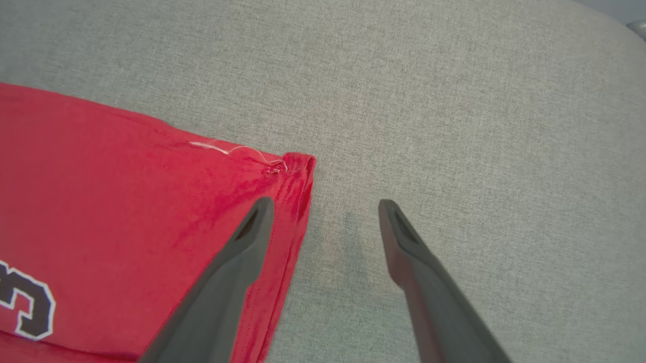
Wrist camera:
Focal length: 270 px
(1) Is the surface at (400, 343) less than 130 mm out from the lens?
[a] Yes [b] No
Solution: [b]
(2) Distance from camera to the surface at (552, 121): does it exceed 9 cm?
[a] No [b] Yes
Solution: [b]
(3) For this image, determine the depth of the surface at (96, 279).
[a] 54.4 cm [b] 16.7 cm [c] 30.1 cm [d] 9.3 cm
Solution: [b]
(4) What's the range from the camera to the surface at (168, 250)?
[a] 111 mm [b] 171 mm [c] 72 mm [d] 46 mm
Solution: [b]
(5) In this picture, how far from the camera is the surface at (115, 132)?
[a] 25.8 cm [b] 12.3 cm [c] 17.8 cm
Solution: [c]
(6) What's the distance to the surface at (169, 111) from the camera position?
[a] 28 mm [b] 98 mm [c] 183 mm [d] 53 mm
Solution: [c]
